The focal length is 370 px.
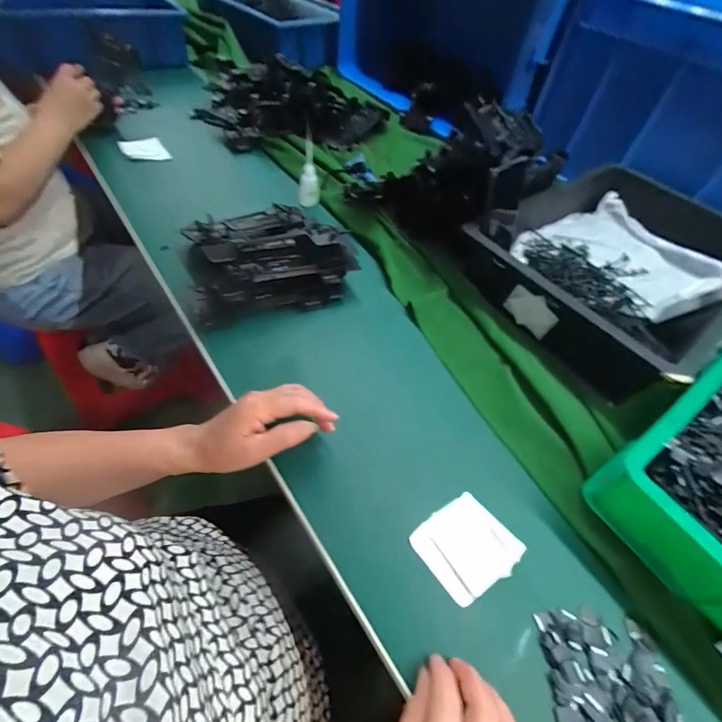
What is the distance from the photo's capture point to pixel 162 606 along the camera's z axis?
22.5cm

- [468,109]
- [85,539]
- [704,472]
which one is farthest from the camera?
[468,109]

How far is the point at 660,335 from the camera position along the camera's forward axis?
0.518 meters

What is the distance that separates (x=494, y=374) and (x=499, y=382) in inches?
0.47

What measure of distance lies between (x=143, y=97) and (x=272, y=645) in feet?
3.637

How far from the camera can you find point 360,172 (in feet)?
2.247

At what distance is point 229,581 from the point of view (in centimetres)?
34.1

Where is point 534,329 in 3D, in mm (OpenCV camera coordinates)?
(230, -41, 493)

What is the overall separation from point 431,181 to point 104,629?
0.604 meters

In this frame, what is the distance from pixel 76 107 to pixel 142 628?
887 mm

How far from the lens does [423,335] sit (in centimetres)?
51.1

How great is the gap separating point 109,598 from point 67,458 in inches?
6.48

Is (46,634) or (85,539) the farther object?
(85,539)

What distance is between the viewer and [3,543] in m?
0.193

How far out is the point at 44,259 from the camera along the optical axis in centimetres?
70.5

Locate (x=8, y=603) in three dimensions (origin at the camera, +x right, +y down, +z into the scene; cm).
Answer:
(-16.3, 11.2, 17.2)

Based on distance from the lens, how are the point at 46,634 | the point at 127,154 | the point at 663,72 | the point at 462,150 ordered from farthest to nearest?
1. the point at 127,154
2. the point at 663,72
3. the point at 462,150
4. the point at 46,634

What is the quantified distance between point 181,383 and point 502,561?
902mm

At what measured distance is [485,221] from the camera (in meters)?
0.513

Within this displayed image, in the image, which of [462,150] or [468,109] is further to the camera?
[462,150]

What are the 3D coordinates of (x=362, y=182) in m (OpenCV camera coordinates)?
(0.003, -0.340, 0.708)

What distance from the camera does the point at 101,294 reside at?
789 mm

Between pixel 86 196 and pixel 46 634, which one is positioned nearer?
pixel 46 634
